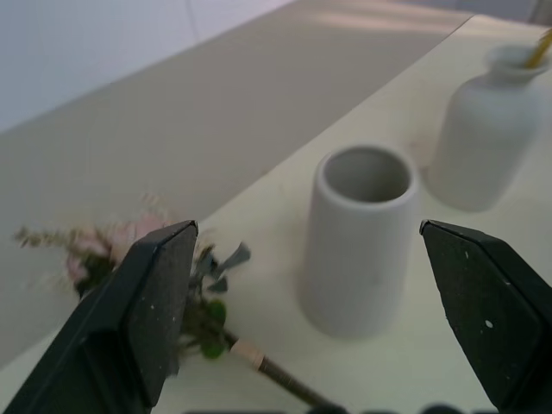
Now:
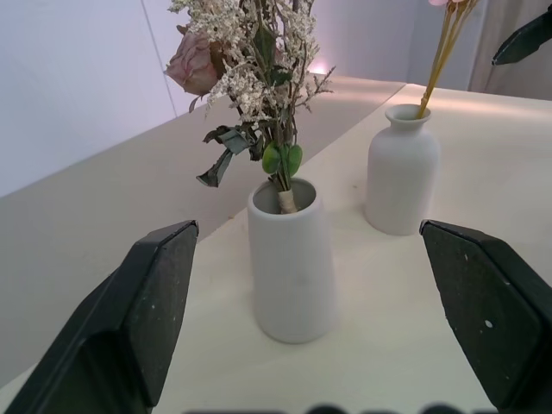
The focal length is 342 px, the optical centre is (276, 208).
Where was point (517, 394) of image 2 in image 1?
on the gripper
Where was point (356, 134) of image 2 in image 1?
[411, 77]
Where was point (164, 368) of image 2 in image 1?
on the gripper
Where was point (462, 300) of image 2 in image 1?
on the gripper
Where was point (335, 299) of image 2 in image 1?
[397, 291]
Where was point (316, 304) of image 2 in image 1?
[381, 302]
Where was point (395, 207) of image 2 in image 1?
[471, 178]
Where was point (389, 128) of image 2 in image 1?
[485, 76]
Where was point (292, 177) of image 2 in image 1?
[371, 145]
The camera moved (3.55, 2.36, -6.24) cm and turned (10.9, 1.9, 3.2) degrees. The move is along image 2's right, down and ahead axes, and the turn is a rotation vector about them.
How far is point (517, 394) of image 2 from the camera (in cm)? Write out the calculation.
Match in image 1: it moves with the camera, so can't triangulate
Depth ≈ 6.5 cm
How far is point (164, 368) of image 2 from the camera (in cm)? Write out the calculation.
Match in image 1: it moves with the camera, so can't triangulate
Depth ≈ 7.3 cm
